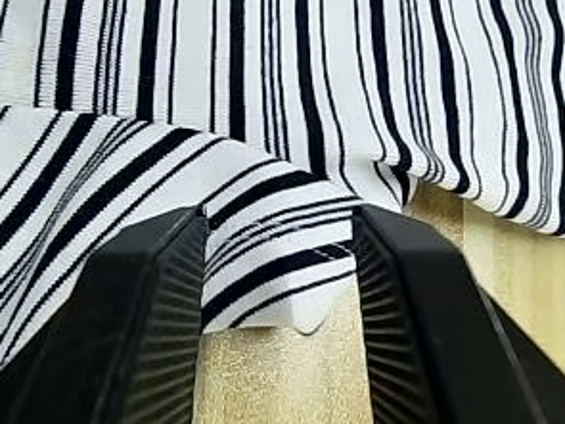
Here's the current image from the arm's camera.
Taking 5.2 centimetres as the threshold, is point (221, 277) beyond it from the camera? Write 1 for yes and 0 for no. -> 1
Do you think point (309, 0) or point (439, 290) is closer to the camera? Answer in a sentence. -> The nearer to the camera, of point (309, 0) and point (439, 290), is point (439, 290).
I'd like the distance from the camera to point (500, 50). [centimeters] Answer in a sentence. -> The distance from the camera to point (500, 50) is 15 centimetres.
